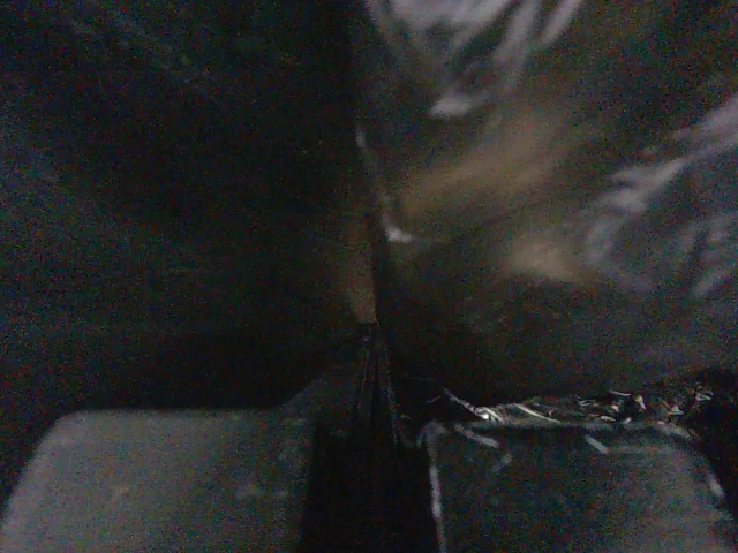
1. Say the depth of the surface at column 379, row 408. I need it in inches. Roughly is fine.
approximately 3 in
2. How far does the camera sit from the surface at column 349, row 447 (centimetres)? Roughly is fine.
approximately 4 cm
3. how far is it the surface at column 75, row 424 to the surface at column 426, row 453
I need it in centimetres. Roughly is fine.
approximately 3 cm
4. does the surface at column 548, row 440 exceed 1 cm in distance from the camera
yes
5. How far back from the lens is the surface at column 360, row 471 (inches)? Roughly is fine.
approximately 2 in
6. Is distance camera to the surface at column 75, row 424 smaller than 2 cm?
no
